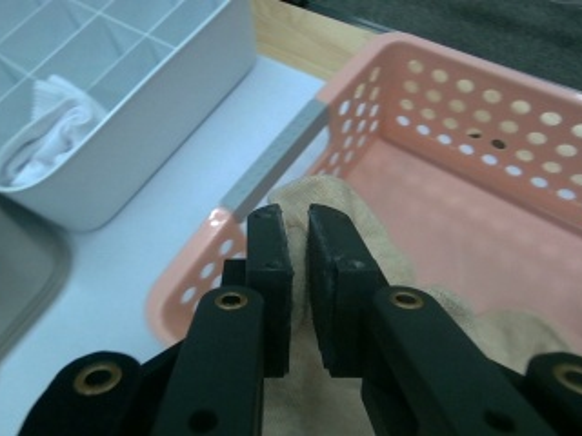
Q1. distance camera the spot at (475, 220)
[centimetres] No need to be exact. Tell me briefly.
A1. I'd say 26 centimeters.

Q2. the depth at the spot at (142, 39)? [centimetres] No need to be exact. Tell me briefly.
A2. Approximately 30 centimeters.

Q3. What distance is the pink basket at (517, 137) from the camera at? [centimetres] No need to be exact. Tell me briefly.
A3. It's about 23 centimeters away.

Q4. Can you tell how far the spot at (113, 302) is from the camera? [centimetres] No need to be exact. Tell me briefly.
A4. I'd say 27 centimeters.

